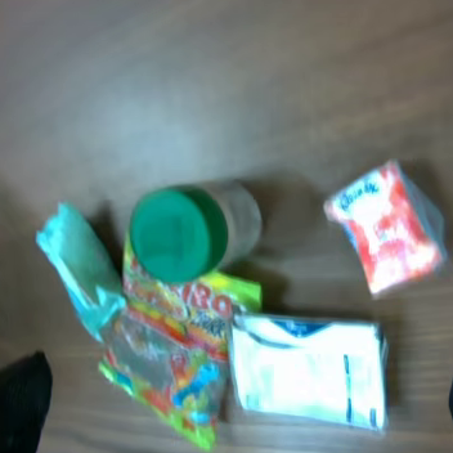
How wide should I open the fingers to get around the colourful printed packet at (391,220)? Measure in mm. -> 57 millimetres
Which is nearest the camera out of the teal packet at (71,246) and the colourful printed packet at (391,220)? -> The colourful printed packet
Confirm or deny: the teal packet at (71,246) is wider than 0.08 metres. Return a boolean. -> False
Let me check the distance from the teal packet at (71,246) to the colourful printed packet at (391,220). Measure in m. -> 0.282 metres
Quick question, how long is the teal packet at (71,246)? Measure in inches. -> 4.3 inches
